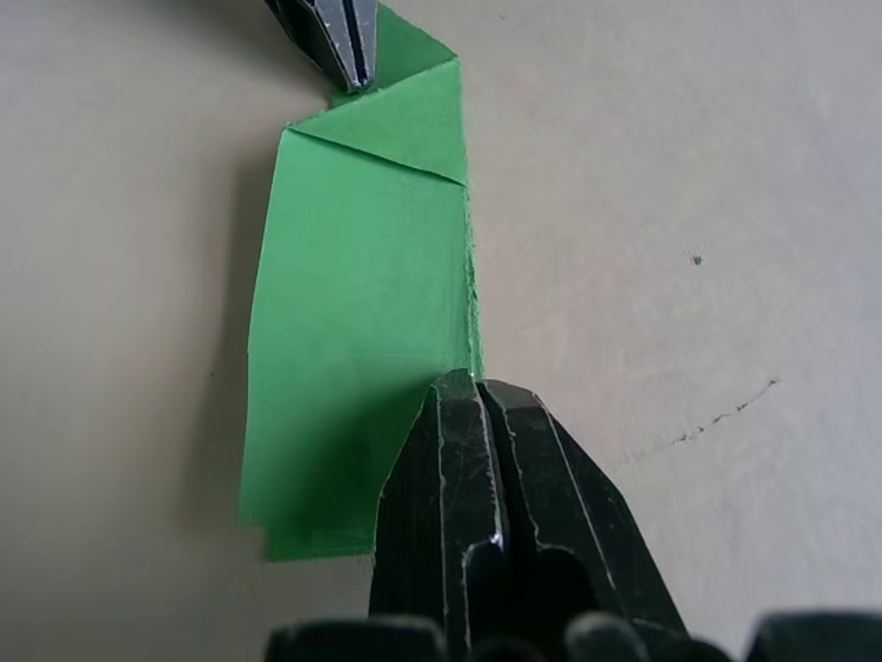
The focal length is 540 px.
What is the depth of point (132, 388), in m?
0.10
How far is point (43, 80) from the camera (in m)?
0.12
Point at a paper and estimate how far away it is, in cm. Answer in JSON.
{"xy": [365, 311], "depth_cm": 10.9}
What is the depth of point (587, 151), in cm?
13.8
